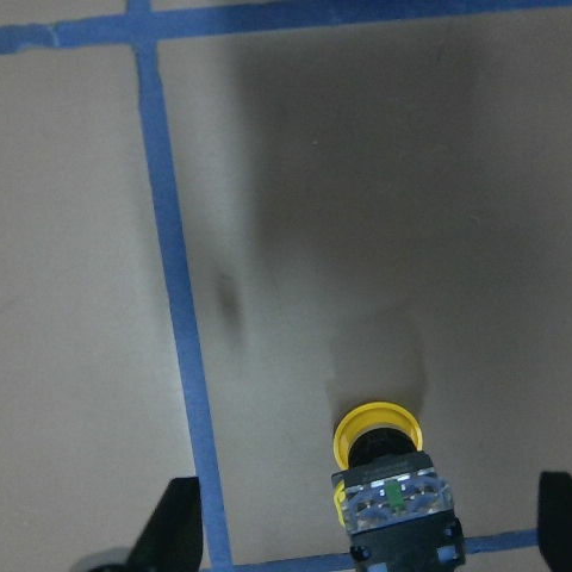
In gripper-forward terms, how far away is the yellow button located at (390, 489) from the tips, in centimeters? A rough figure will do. 2 cm.
